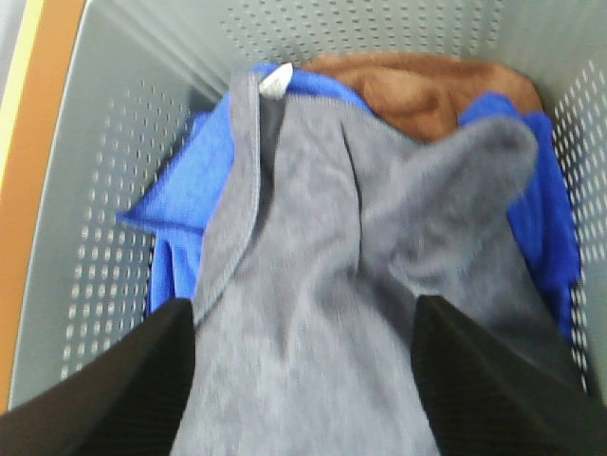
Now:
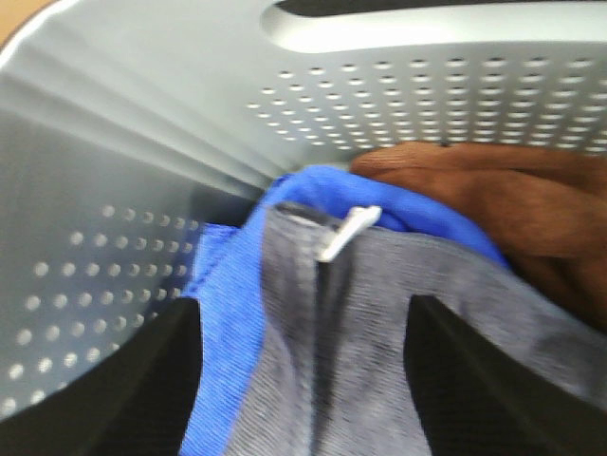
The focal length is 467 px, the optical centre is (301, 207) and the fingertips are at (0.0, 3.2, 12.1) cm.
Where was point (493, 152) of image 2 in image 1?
[369, 57]
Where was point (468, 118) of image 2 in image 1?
[349, 35]
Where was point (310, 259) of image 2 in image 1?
[255, 94]
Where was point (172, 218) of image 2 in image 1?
[175, 102]
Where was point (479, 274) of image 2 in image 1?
[354, 115]
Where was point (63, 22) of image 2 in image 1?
out of view
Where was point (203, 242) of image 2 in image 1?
[195, 125]
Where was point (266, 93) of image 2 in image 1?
[229, 12]
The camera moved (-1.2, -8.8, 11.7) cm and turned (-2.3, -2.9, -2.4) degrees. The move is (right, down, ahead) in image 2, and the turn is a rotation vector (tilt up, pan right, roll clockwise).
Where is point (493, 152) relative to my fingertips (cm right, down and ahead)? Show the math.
Same point in image 1: (369, 57)
Lens distortion: small
Without the rotation = (369, 57) rotated by (2.3, 2.9, 2.4) degrees = (401, 38)
Parallax in y = 38 - 152 = -114 px
Pixels from centre = 38 - 207 = -169 px
Depth = (focal length × move down - pixels from centre × move ahead) / parallax = (467 × (-8.8) - (-169) × 11.7) / (-114) = (-4109.6 - (-1977.3)) / (-114) = -2132.3 / (-114) = 18.7 cm
Right of the camera = (x - centre x) × depth / focal length = (493 - 301) × 18.7 / 467 = 7.7 cm
Down from the camera = (y - centre y) × depth / focal length = (152 - 207) × 18.7 / 467 = -2.2 cm
From the fingertips = (right, down, depth) - fingertips = (7.7, -2.2, 18.7) - (0.0, 3.2, 12.1) = (7.7, -5.4, 6.6) cm
If I closed now, would that point be between the fingertips? no
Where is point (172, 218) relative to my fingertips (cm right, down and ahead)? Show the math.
Same point in image 1: (175, 102)
Lens distortion: small
Without the rotation = (175, 102) rotated by (2.3, 2.9, 2.4) degrees = (204, 79)
Parallax in y = 79 - 218 = -139 px
Pixels from centre = 79 - 207 = -128 px
Depth = (focal length × move down - pixels from centre × move ahead) / parallax = (467 × (-8.8) - (-128) × 11.7) / (-139) = (-4109.6 - (-1497.6)) / (-139) = -2612 / (-139) = 18.8 cm
Right of the camera = (x - centre x) × depth / focal length = (172 - 301) × 18.8 / 467 = -5.2 cm
Down from the camera = (y - centre y) × depth / focal length = (218 - 207) × 18.8 / 467 = 0.4 cm
From the fingertips = (right, down, depth) - fingertips = (-5.2, 0.4, 18.8) - (0.0, 3.2, 12.1) = (-5.2, -2.8, 6.7) cm
If I closed now, would that point be between the fingertips? no
